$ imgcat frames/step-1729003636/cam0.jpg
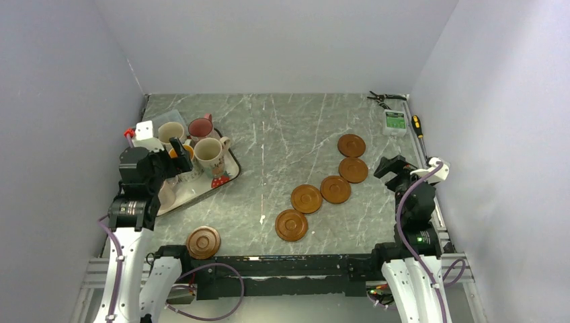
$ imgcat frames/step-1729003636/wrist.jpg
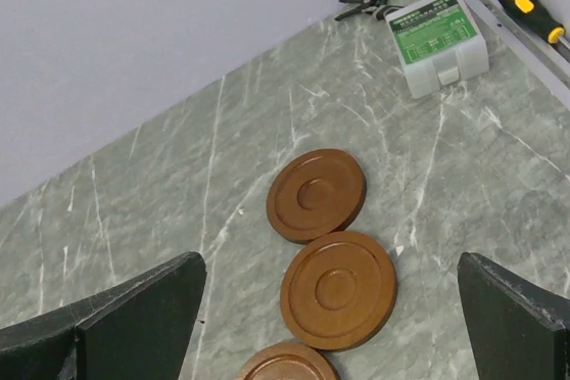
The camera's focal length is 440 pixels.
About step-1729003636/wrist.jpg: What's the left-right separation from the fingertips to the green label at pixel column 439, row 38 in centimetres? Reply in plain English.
About 10.0 cm to the right.
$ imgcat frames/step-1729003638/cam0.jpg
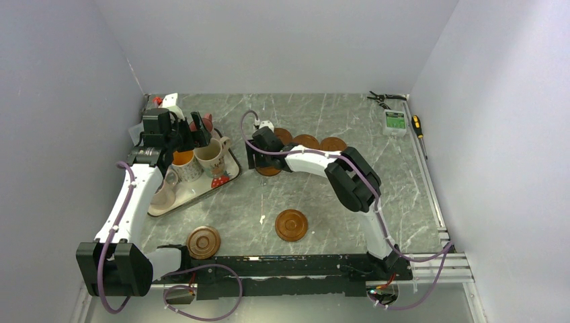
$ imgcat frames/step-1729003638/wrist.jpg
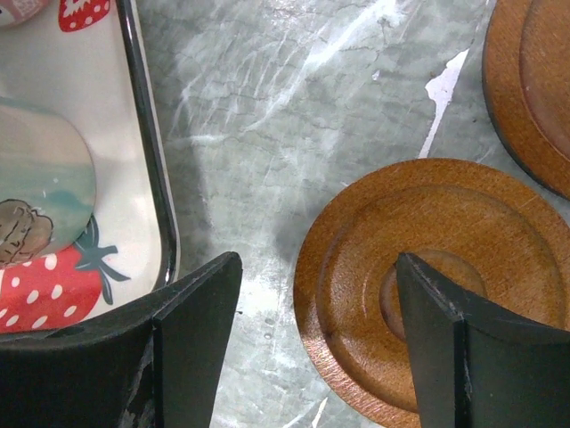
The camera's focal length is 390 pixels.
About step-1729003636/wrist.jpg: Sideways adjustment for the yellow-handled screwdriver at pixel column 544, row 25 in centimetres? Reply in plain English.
That's 21.1 cm to the right.
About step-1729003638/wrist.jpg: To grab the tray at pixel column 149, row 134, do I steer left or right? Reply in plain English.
Left, as far as I can tell.
